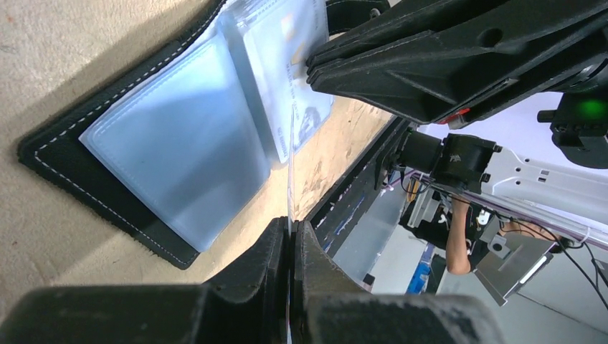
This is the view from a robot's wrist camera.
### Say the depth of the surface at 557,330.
296.3 cm

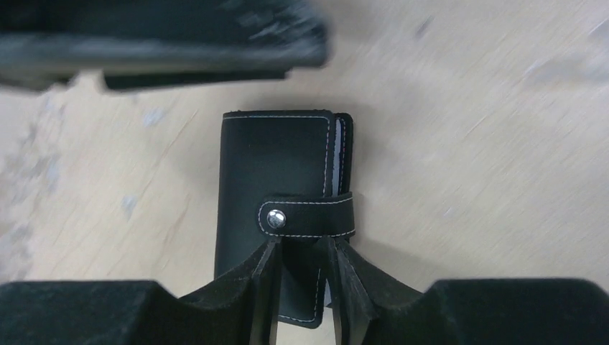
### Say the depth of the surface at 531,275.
13.3 cm

